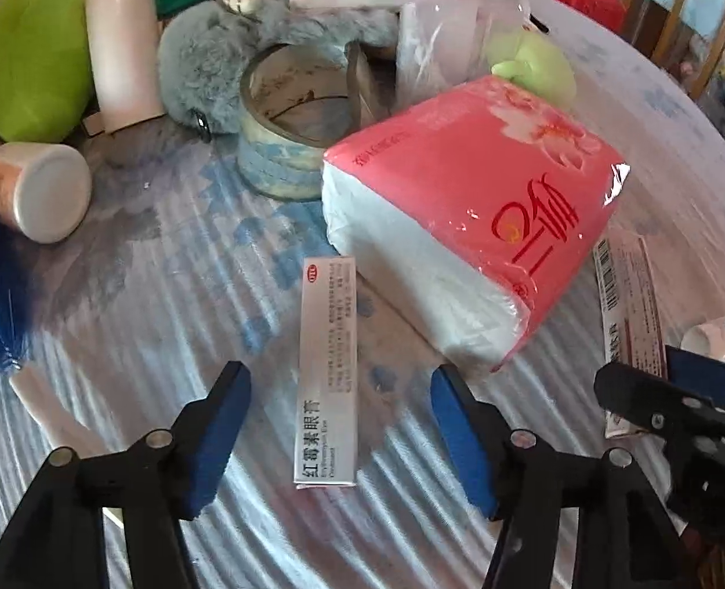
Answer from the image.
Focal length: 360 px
<question>Tell me the distance between the camera and the spot at pixel x=304, y=243. A rough figure will do.</question>
<answer>15 cm.</answer>
<question>Tell me the distance between the camera and the spot at pixel x=461, y=43. A rough figure will do.</question>
<answer>15 cm.</answer>
<question>Tell me the distance between the camera and the spot at pixel x=58, y=222. A rough figure will do.</question>
<answer>13 cm.</answer>
<question>Tell me the distance between the camera and the spot at pixel x=55, y=227. A rough figure will do.</question>
<answer>13 cm.</answer>
<question>Tell me the distance between the camera and the spot at pixel x=50, y=312. A rough figure will do.</question>
<answer>13 cm.</answer>
<question>Tell me the distance between the camera and the spot at pixel x=399, y=46. A rough figure will do.</question>
<answer>15 cm.</answer>
<question>Compute the depth of the spot at pixel x=253, y=313 in camera coordinates. A rough figure will do.</question>
<answer>13 cm.</answer>
